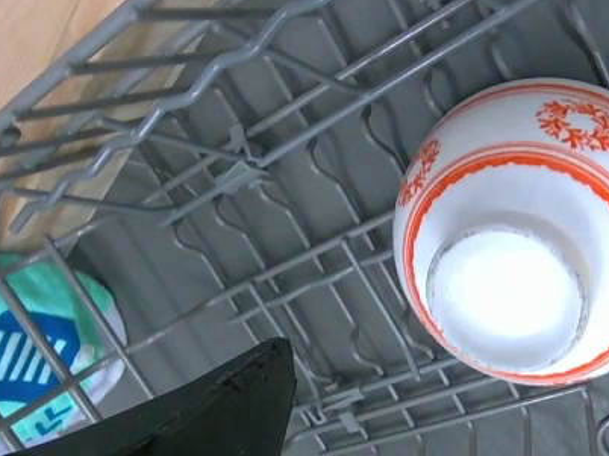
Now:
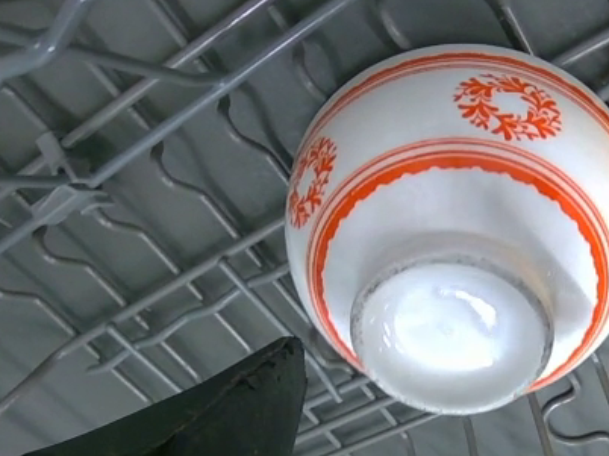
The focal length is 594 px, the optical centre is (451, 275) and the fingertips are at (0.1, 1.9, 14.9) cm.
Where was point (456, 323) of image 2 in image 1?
[509, 286]
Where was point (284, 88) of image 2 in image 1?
[413, 105]
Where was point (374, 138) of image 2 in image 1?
[470, 140]
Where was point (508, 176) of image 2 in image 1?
[568, 175]
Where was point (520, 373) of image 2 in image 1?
[559, 341]
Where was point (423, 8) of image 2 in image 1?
[530, 50]
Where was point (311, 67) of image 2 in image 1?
[435, 90]
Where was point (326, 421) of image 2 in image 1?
[404, 399]
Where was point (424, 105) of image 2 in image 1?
[513, 117]
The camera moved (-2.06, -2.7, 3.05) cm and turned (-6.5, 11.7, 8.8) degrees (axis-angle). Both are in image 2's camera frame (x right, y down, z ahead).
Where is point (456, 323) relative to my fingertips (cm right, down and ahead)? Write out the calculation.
Match in image 1: (509, 286)
Lens distortion: small
Corrected for the turn = (509, 286) rotated by (6.5, -11.7, -8.8) degrees = (383, 219)
Shift in y = 219 − 323 = -104 px
Pixels from centre = 219 − 275 = -56 px
Depth = (focal length × move down − pixels from centre × move ahead) / shift = (594 × (-2.7) − (-56) × 3.05) / (-104) = (-1603.8 − (-170.8)) / (-104) = -1433 / (-104) = 13.8 cm
Right of the camera = (x − centre x) × depth / focal length = (456 − 451) × 13.8 / 594 = 0.1 cm
Down from the camera = (y − centre y) × depth / focal length = (323 − 275) × 13.8 / 594 = 1.1 cm
From the fingertips = (right, down, depth) − fingertips = (0.1, 1.1, 13.8) − (0.1, 1.9, 14.9) = (0.0, -0.8, -1.1) cm
If I closed now, would that point be between the fingertips? maybe
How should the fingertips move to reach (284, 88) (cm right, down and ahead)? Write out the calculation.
Match in image 1: (413, 105)
Lens distortion: small
Corrected for the turn = (413, 105) rotated by (6.5, -11.7, -8.8) degrees = (250, 39)
Shift in y = 39 − 88 = -49 px
Pixels from centre = 39 − 275 = -236 px
Depth = (focal length × move down − pixels from centre × move ahead) / shift = (594 × (-2.7) − (-236) × 3.05) / (-49) = (-1603.8 − (-719.8)) / (-49) = -884 / (-49) = 18.0 cm
Right of the camera = (x − centre x) × depth / focal length = (284 − 451) × 18.0 / 594 = -5.1 cm
Down from the camera = (y − centre y) × depth / focal length = (88 − 275) × 18.0 / 594 = -5.7 cm
From the fingertips = (right, down, depth) − fingertips = (-5.1, -5.7, 18.0) − (0.1, 1.9, 14.9) = (-5.2, -7.6, 3.1) cm
If I closed now, would that point be between the fingertips? no
